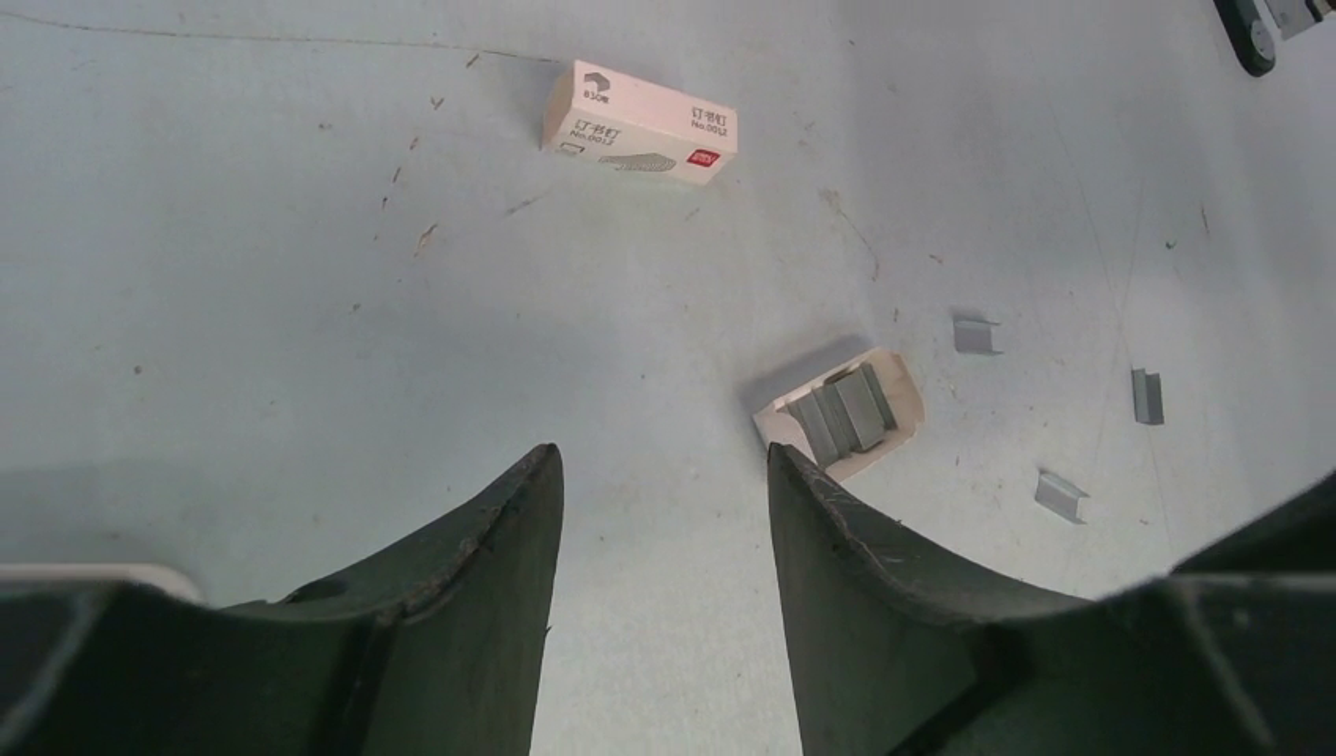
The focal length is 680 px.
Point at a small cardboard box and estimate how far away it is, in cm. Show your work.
Pixel: (624, 122)
Endpoints: (550, 101), (735, 154)
Size in pixels = √((735 − 550)² + (154 − 101)²) = 192 px
Actual size ≈ 5.7 cm
Distance from the camera = focal length × actual size / size in pixels = 680 × 5.7 / 192 = 20.2 cm
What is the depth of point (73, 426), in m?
0.149
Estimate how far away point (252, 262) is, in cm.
17.0
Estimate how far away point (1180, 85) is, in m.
0.408
